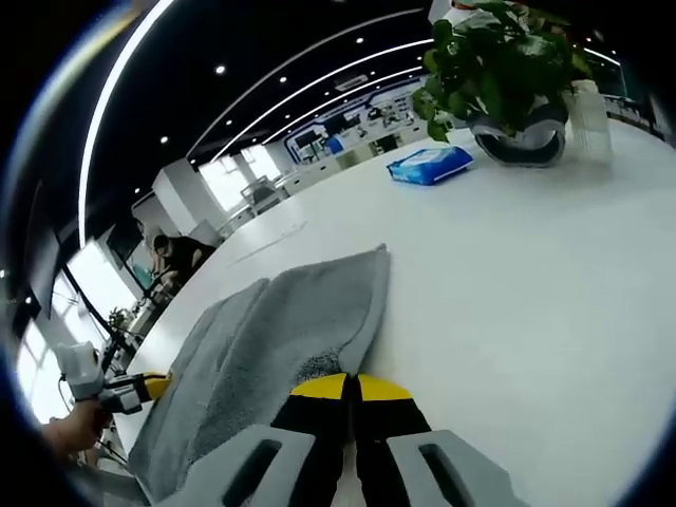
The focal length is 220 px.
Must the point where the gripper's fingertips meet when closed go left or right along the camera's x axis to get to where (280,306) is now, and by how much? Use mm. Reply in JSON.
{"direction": "left", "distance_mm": 74}

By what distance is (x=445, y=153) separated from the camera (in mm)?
338

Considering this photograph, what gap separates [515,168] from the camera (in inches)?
10.03

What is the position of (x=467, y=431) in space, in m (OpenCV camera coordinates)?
(0.058, 0.079, 0.076)

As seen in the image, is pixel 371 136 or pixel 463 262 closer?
pixel 463 262

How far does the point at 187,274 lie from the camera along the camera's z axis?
5.639 feet

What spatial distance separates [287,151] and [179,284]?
5.667 meters

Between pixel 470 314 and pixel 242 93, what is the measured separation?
177.79 inches

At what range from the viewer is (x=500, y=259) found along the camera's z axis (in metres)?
0.151

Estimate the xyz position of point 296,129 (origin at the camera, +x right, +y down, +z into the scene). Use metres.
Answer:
(-1.512, -4.097, 5.474)

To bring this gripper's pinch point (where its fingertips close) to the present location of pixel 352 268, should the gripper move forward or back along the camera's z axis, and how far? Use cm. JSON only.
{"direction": "forward", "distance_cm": 9.1}

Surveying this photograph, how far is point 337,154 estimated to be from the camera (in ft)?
8.527

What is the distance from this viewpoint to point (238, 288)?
1.271 feet

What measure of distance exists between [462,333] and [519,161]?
321mm

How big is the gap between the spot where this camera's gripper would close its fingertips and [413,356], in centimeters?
3.0

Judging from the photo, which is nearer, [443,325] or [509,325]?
[509,325]

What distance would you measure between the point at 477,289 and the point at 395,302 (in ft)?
0.218

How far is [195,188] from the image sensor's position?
3.170 m

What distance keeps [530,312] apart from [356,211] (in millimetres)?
344

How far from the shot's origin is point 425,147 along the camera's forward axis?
0.656 meters

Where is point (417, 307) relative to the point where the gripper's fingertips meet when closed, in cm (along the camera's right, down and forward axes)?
(4.1, -2.6, 3.2)

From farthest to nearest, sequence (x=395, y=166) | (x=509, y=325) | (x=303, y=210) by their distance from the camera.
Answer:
(x=303, y=210)
(x=395, y=166)
(x=509, y=325)

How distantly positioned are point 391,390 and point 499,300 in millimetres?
96

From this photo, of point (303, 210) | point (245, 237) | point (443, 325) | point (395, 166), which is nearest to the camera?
point (443, 325)

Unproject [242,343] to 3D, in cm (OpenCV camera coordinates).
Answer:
(-9.6, 6.8, 17.8)

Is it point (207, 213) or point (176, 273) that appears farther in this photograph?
point (207, 213)

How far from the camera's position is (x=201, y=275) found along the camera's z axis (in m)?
0.749
